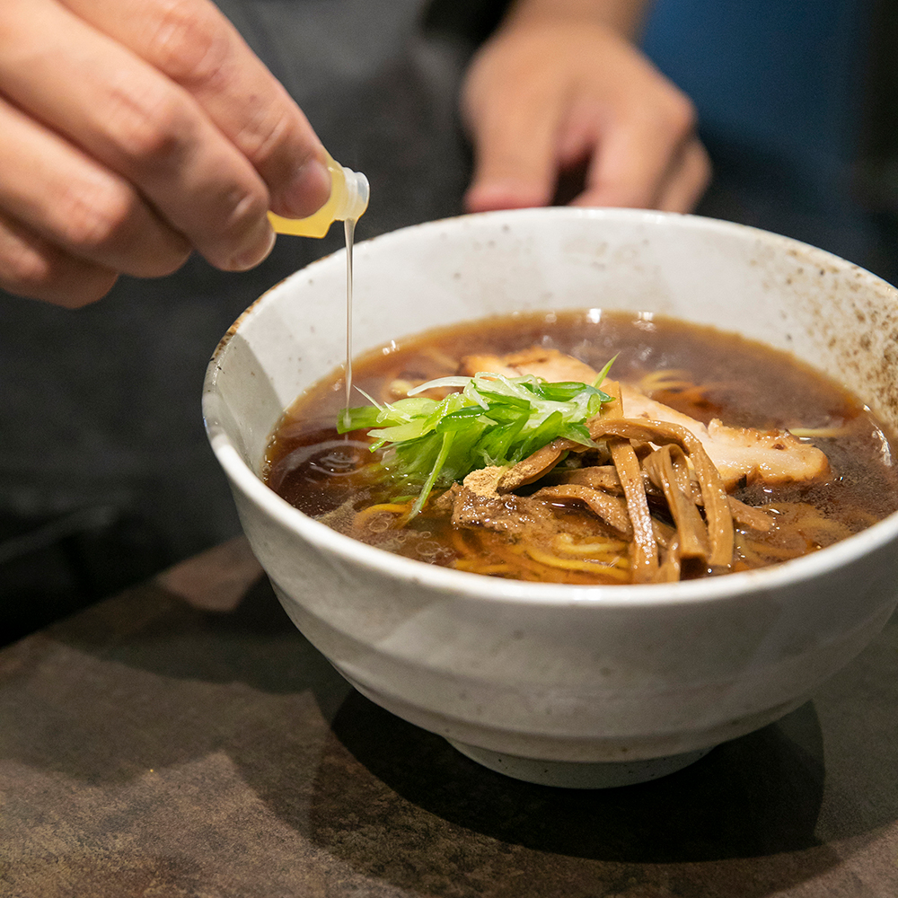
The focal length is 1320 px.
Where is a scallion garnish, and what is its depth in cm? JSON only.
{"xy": [472, 426], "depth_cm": 33.9}
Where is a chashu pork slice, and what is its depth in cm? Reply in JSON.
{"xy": [715, 438], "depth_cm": 35.8}
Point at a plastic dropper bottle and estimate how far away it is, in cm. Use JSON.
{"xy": [333, 208], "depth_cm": 35.4}
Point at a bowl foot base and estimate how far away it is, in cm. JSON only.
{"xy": [579, 768], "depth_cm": 31.3}
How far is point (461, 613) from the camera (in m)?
0.265
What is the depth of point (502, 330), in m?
0.426
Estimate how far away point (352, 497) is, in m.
0.347
